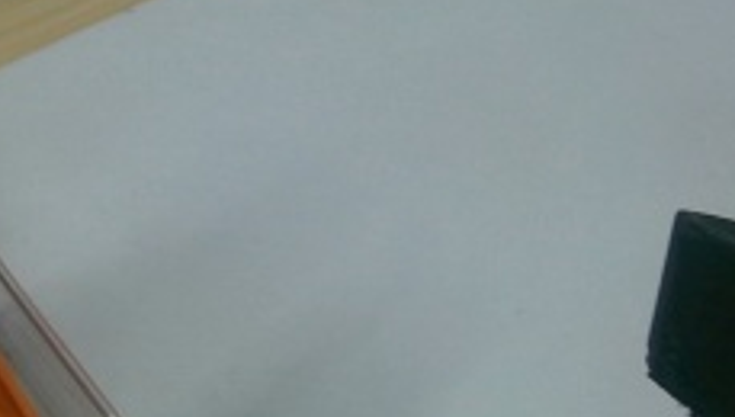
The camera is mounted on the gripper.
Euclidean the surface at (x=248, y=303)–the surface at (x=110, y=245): 60 mm.
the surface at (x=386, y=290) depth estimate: 279 mm.
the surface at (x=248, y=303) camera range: 262 mm.
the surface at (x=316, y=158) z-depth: 313 mm.
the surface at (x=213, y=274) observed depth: 267 mm.
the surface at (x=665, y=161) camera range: 356 mm.
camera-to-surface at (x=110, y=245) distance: 265 mm.
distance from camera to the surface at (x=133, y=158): 292 mm.
